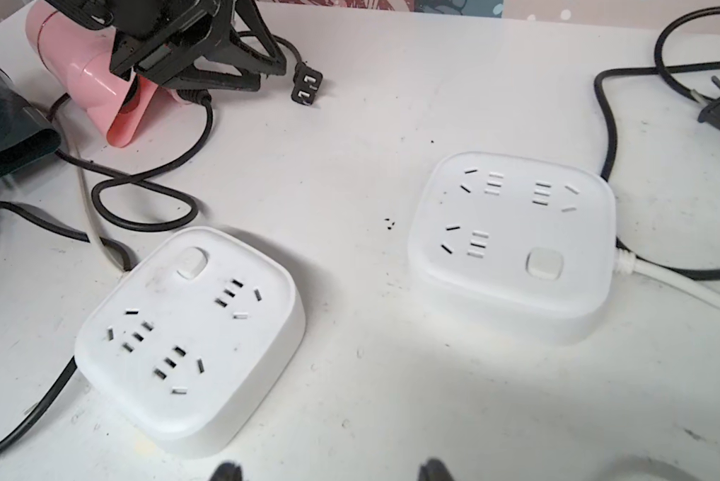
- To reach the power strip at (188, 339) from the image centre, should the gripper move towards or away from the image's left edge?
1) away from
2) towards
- 2
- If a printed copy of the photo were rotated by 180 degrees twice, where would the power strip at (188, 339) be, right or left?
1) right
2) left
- 2
